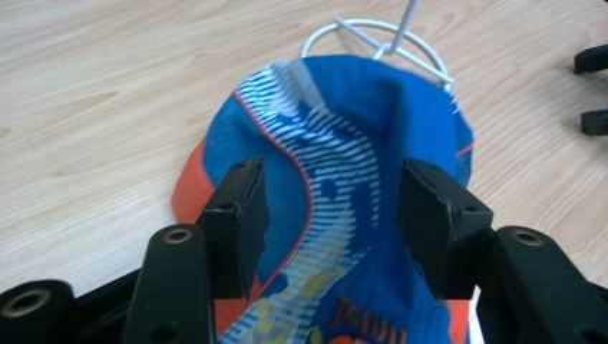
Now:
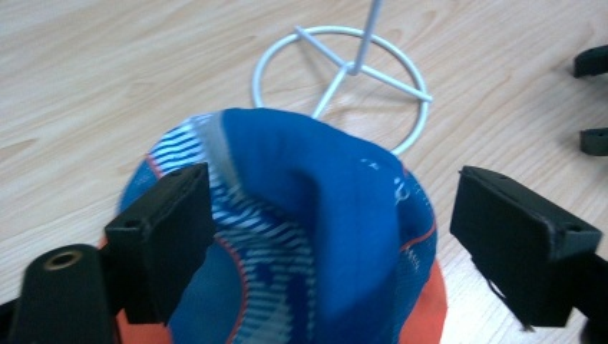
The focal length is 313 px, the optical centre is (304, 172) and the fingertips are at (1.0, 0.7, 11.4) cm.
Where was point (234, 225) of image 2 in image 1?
[312, 140]
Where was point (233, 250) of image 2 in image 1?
[303, 169]
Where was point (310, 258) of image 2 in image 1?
[375, 166]
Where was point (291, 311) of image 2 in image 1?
[355, 214]
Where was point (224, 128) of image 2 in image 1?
[307, 66]
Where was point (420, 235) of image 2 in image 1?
[463, 148]
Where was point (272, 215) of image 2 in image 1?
[345, 132]
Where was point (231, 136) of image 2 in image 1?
[314, 71]
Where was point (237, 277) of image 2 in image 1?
[305, 192]
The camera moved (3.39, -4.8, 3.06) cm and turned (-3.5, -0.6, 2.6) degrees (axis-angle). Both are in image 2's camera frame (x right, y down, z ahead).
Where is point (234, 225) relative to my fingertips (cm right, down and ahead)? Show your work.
Match in image 1: (312, 140)
Lens distortion: small
Without the rotation = (312, 140) rotated by (3.5, 0.6, -2.6) degrees = (313, 120)
Disparity in y = 120 − 225 = -105 px
Pixels from centre = 120 − 172 = -52 px
Depth = (focal length × move down − pixels from centre × move ahead) ÷ disparity = (313 × (-4.8) − (-52) × 3.06) ÷ (-105) = (-1502.4 − (-159.12)) ÷ (-105) = -1343.28 ÷ (-105) = 12.8 cm
Right of the camera = (x − centre x) × depth ÷ focal length = (234 − 304) × 12.8 ÷ 313 = -2.9 cm
Down from the camera = (y − centre y) × depth ÷ focal length = (225 − 172) × 12.8 ÷ 313 = 2.2 cm
From the fingertips = (right, down, depth) − fingertips = (-2.9, 2.2, 12.8) − (1.0, 0.7, 11.4) = (-3.9, 1.5, 1.4) cm
If I closed now, would that point be between the fingertips? no
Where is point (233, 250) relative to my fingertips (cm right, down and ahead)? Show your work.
Match in image 1: (303, 169)
Lens distortion: small
Without the rotation = (303, 169) rotated by (3.5, 0.6, -2.6) degrees = (306, 150)
Disparity in y = 150 − 250 = -100 px
Pixels from centre = 150 − 172 = -22 px
Depth = (focal length × move down − pixels from centre × move ahead) ÷ disparity = (313 × (-4.8) − (-22) × 3.06) ÷ (-100) = (-1502.4 − (-67.32)) ÷ (-100) = -1435.08 ÷ (-100) = 14.4 cm
Right of the camera = (x − centre x) × depth ÷ focal length = (233 − 304) × 14.4 ÷ 313 = -3.3 cm
Down from the camera = (y − centre y) × depth ÷ focal length = (250 − 172) × 14.4 ÷ 313 = 3.6 cm
From the fingertips = (right, down, depth) − fingertips = (-3.3, 3.6, 14.4) − (1.0, 0.7, 11.4) = (-4.3, 2.9, 3.0) cm
If I closed now, would that point be between the fingertips? no
